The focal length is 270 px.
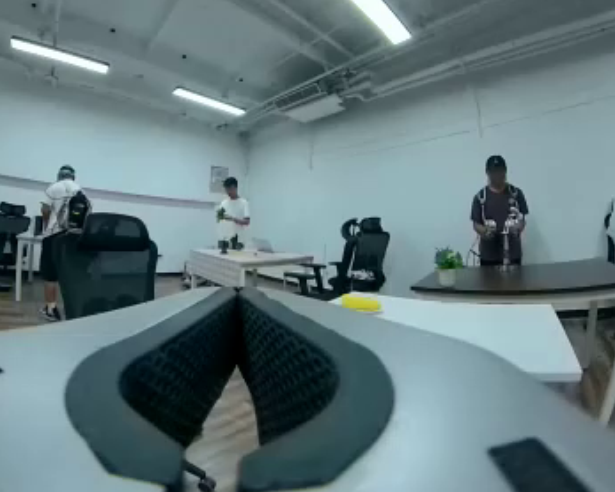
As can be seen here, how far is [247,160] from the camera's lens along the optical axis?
5647mm

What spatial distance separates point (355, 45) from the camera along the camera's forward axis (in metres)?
3.153

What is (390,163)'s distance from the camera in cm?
369.6

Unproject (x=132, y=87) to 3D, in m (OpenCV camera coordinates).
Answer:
(-2.774, -2.428, 3.160)

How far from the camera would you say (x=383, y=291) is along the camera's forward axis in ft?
12.840

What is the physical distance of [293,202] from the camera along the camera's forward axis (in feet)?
15.923

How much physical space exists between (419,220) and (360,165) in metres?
1.163

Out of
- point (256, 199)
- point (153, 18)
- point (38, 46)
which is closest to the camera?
point (38, 46)

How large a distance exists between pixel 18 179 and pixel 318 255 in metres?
4.896

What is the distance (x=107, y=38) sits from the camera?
206.6 centimetres

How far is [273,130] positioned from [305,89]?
5.795 feet

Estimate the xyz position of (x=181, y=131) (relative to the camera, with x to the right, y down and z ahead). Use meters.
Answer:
(-2.356, -2.093, 4.380)

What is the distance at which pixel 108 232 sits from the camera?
1001 mm

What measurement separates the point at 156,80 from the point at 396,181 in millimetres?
3972

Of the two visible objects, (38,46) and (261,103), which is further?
(261,103)

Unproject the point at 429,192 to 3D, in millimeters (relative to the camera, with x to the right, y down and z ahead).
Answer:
(1575, -611, 3422)

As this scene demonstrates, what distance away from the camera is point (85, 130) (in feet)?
10.098

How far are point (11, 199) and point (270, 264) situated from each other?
12.844ft

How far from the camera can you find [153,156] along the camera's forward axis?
4.060 meters

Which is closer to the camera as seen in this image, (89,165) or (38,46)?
(38,46)

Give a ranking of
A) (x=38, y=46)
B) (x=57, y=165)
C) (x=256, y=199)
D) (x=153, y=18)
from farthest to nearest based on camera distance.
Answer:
(x=256, y=199) > (x=57, y=165) > (x=153, y=18) > (x=38, y=46)

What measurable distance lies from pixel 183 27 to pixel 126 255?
3044 millimetres

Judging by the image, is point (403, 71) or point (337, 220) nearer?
point (403, 71)
